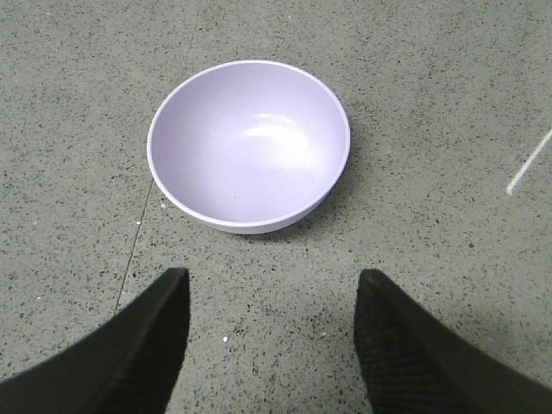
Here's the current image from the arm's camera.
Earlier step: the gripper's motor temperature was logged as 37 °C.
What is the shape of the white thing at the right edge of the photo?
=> Thin and straight, like a stick
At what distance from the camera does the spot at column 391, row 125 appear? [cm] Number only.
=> 35.8
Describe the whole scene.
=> An empty pale purple bowl sits on a speckled grey surface. A thin white stick-like object pokes in at the right edge, and two dark gripper fingers reach in from the bottom.
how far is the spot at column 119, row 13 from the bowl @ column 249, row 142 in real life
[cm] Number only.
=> 22.6
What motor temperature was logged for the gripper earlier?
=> The gripper's motor temperature was logged as 37 °C.
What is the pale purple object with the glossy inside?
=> It is an empty bowl.
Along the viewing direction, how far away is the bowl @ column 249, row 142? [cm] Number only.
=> 33.8
